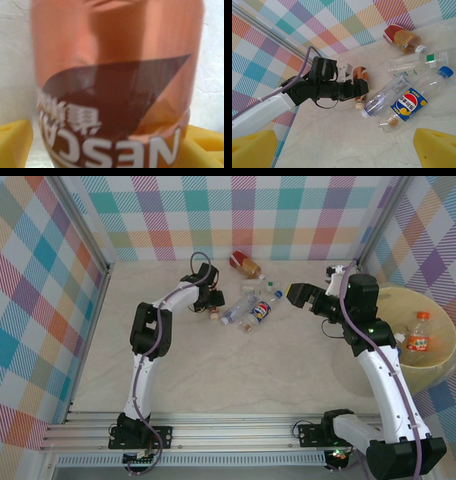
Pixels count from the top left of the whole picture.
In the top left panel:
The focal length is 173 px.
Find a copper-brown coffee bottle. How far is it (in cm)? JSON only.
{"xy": [116, 58], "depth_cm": 8.3}
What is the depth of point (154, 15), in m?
0.09
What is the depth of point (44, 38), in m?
0.09
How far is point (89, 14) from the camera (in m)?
0.08
